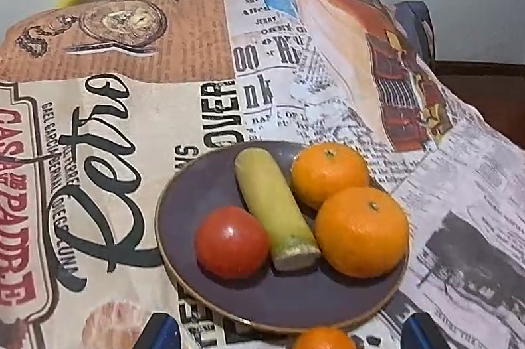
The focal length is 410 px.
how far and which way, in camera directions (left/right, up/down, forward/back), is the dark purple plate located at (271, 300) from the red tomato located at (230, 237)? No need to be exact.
24mm to the right; 44mm down; 18mm forward
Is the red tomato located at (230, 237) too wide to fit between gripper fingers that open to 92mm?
No
